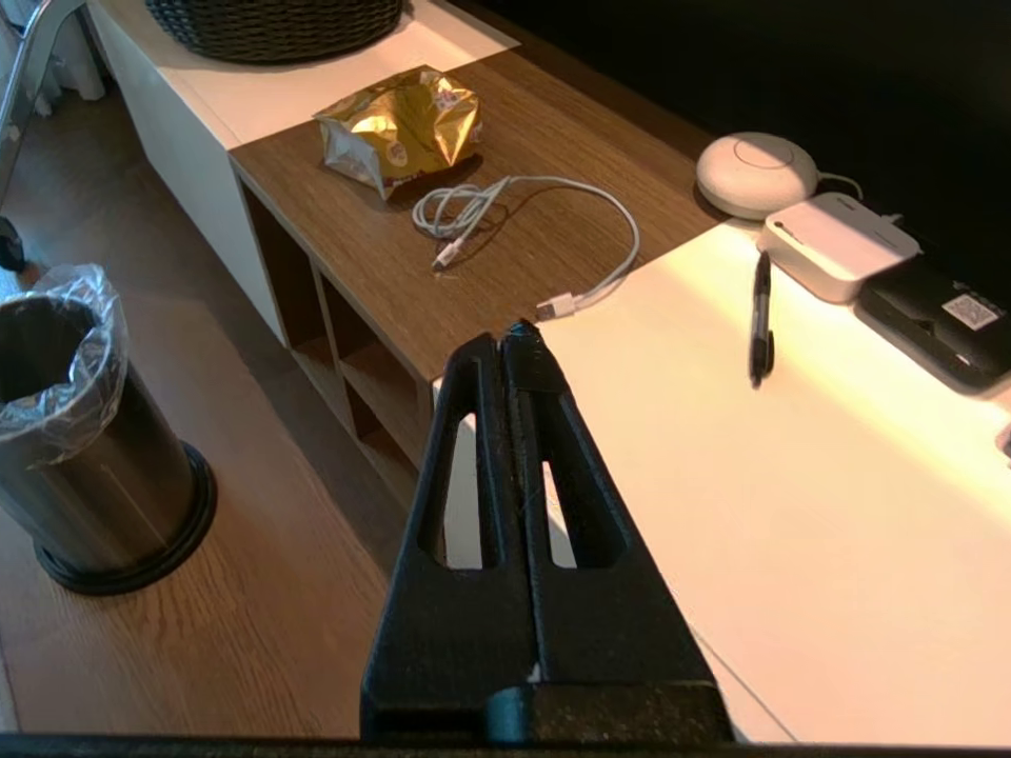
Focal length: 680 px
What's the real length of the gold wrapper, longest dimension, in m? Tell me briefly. In the real world, the longest dimension of the gold wrapper is about 0.153 m.
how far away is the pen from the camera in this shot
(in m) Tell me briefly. The pen appears at a camera distance of 0.494 m.
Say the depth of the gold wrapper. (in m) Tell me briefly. The gold wrapper is at a depth of 0.601 m.
